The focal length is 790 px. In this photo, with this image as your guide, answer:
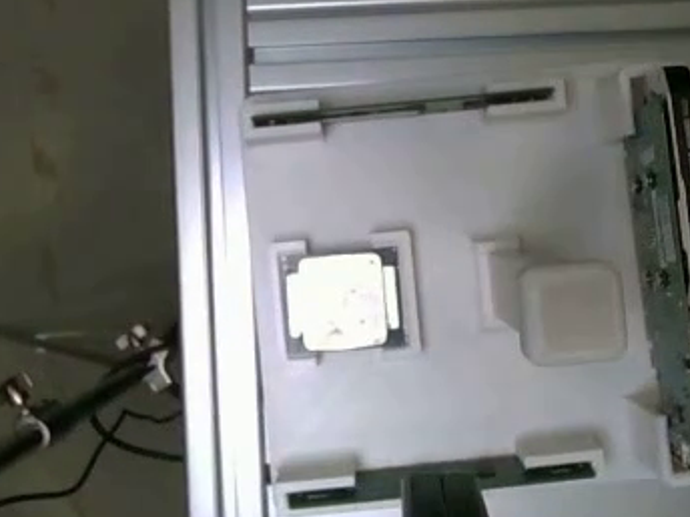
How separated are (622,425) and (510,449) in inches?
2.11

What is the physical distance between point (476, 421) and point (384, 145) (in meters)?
0.136

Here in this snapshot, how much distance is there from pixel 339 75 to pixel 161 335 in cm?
56.8

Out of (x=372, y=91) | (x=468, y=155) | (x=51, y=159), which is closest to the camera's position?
(x=372, y=91)

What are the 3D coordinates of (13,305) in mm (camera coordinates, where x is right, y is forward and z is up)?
(-526, 1284, -73)

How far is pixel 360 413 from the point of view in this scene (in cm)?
37.4

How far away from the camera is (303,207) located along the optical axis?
37.2 cm

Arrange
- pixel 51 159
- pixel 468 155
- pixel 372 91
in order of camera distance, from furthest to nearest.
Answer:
pixel 51 159 > pixel 468 155 > pixel 372 91

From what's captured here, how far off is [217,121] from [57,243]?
979 millimetres

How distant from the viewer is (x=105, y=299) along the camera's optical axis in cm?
127.1

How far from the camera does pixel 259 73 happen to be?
379 millimetres

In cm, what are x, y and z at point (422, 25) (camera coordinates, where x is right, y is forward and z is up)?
(3.8, 37.6, 11.4)

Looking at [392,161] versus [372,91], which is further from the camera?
[392,161]

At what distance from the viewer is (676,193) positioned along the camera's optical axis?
29.2cm

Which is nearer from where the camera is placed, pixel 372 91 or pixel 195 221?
pixel 372 91

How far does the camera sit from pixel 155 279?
1.261 m

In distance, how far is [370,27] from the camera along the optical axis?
0.377 metres

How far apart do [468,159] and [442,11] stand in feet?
0.246

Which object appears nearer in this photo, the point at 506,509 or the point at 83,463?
the point at 506,509

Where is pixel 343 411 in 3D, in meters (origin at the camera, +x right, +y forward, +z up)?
(0.000, 0.374, -0.071)

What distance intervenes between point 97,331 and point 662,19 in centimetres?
108.0

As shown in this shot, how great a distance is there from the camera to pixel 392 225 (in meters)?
0.369

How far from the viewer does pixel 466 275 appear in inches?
14.50
